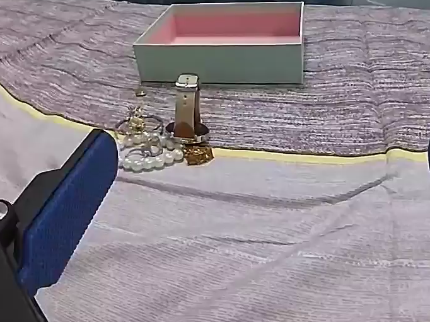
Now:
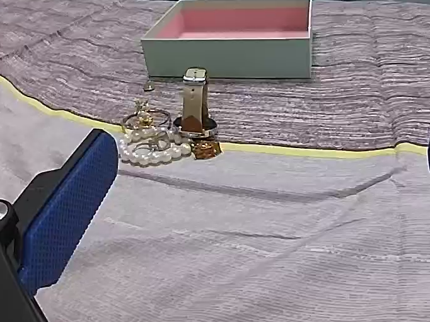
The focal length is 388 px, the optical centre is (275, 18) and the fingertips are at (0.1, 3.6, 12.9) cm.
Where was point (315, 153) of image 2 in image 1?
[307, 159]
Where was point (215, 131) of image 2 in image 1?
[207, 137]
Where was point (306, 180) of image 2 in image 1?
[299, 186]
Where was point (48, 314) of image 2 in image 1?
[47, 315]
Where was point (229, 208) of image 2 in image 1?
[223, 214]
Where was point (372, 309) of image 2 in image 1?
[365, 314]
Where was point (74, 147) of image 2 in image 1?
[73, 147]
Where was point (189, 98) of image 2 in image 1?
[182, 105]
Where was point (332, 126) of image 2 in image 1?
[324, 132]
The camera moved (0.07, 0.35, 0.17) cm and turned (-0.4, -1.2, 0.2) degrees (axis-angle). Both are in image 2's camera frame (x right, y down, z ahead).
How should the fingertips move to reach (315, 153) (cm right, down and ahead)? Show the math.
Same point in image 1: (307, 159)
Lens distortion: small
Corrected for the turn = (307, 159) rotated by (0.4, 1.2, -0.2) degrees = (316, 156)
Shift in y = 156 - 153 = 3 px, too small to triangulate
Depth ≈ 29.9 cm
Right of the camera ≈ 3.3 cm
Down from the camera ≈ 10.9 cm
From the fingertips = (right, down, depth) - fingertips = (3.3, 10.9, 29.9) - (0.1, 3.6, 12.9) = (3.2, 7.3, 17.0) cm
Between the fingers? no
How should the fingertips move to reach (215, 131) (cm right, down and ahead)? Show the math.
Same point in image 1: (207, 137)
Lens distortion: small
Corrected for the turn = (207, 137) rotated by (0.4, 1.2, -0.2) degrees = (216, 134)
Shift in y = 134 - 131 = 3 px, too small to triangulate
Depth ≈ 33.0 cm
Right of the camera ≈ -5.3 cm
Down from the camera ≈ 10.0 cm
From the fingertips = (right, down, depth) - fingertips = (-5.3, 10.0, 33.0) - (0.1, 3.6, 12.9) = (-5.4, 6.4, 20.1) cm
Between the fingers? no
